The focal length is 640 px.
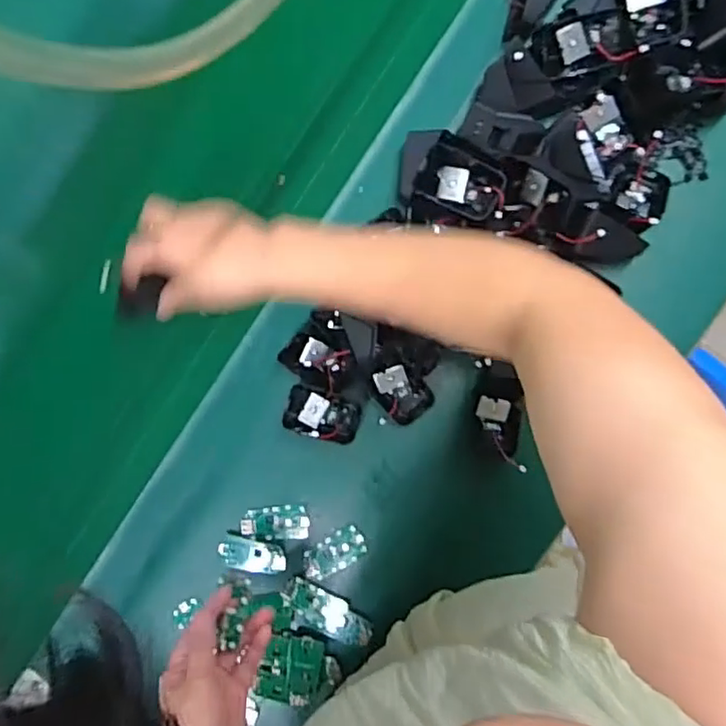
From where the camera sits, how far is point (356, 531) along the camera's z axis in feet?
1.97

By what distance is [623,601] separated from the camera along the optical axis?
224mm

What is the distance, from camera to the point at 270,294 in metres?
0.44

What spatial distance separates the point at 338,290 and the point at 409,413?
0.20 meters

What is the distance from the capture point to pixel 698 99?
58.2 cm

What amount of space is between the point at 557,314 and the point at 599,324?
0.075 feet

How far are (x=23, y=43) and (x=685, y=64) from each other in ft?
1.91

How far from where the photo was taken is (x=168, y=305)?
1.662ft

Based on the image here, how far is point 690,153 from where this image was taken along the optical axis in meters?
0.59

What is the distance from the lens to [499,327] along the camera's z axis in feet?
1.26

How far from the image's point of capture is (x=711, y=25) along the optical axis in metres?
0.54

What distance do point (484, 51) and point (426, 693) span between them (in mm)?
557

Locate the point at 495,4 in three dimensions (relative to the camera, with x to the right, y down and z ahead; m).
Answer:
(0.122, -0.333, 0.609)

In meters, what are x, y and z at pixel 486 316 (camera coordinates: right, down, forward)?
(0.073, -0.028, 0.385)

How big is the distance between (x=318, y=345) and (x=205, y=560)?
24.0 cm

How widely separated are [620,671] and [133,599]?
1.686 ft

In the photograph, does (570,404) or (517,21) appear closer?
(570,404)

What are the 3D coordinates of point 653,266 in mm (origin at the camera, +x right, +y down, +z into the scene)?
(275, -91, 621)

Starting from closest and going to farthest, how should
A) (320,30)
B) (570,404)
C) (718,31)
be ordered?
(570,404) < (718,31) < (320,30)

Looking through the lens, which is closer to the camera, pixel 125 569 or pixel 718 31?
pixel 718 31

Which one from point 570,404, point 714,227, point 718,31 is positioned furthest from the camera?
point 714,227

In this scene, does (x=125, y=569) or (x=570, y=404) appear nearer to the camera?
(x=570, y=404)

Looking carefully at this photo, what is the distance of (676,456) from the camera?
248 mm
